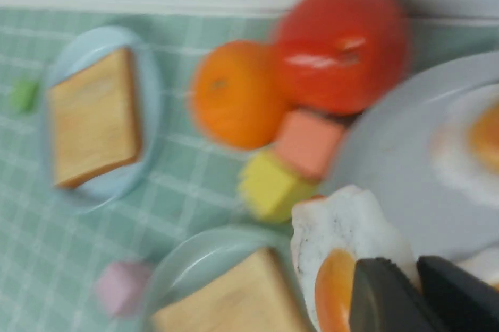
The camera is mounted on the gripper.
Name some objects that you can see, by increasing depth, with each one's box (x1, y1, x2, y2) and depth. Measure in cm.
1. pink block: [274, 110, 345, 181], 30.6 cm
2. yellow block: [239, 150, 318, 223], 31.8 cm
3. orange fruit: [191, 41, 290, 150], 32.0 cm
4. pink block: [96, 261, 152, 317], 39.3 cm
5. bread slice: [50, 48, 141, 188], 48.3 cm
6. round plate: [38, 27, 163, 212], 52.2 cm
7. green block: [10, 79, 39, 113], 60.2 cm

